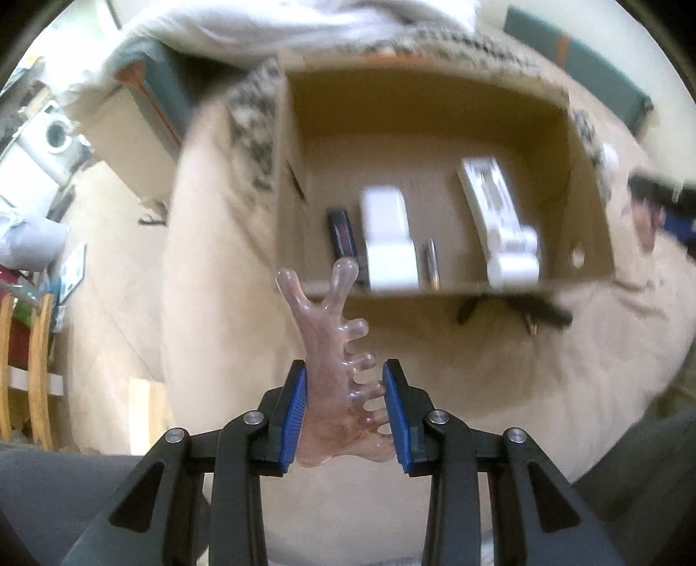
[request] I need the actual distance from pixel (267, 259) to pixel (322, 144), not the on-screen one.
[reply] 0.143 metres
[request] How far does pixel (324, 360) lie from the point of view of this shot?
[reply] 0.114 metres
[request] For this image, determine the depth of pixel (267, 259).
[reply] 0.259 metres
[request] i need the depth for pixel (229, 86)
[reply] 0.410 metres
[request] Pixel (322, 144) is how far from the camera?
[reply] 0.265 metres
[request] What is the direct line distance between pixel (324, 360) and pixel (192, 392)?
[reply] 0.186 metres
[request] If I'm looking through this camera, how far away is pixel (441, 81)?
[reply] 0.174 metres
[request] Is pixel (310, 511) less than 0.089 metres out from the lens?
[reply] no
